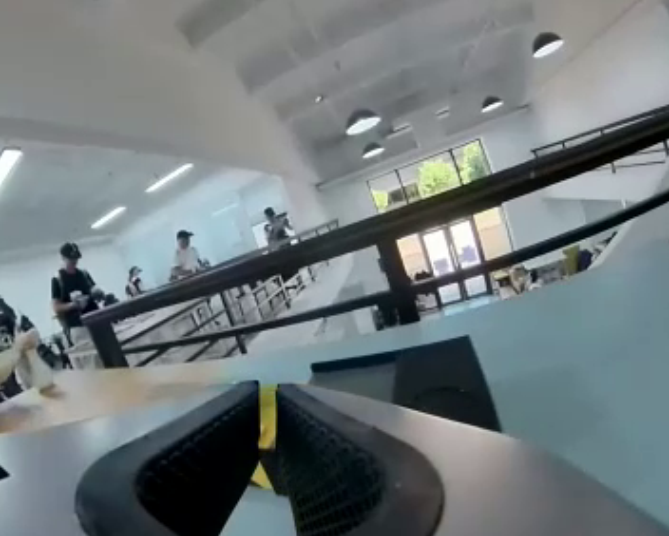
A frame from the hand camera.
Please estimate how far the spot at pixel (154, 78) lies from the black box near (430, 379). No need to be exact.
328 cm.
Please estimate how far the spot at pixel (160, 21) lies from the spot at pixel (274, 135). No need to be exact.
307 cm.
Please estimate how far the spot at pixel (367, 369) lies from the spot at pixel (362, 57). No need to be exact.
569 cm.
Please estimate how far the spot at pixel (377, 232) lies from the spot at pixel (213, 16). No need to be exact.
388 cm.
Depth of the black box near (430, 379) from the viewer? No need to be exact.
37 cm.
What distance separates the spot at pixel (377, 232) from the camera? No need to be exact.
82 cm.
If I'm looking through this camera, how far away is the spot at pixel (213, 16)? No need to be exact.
263 cm.
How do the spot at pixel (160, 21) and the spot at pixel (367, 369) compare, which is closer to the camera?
The spot at pixel (367, 369).
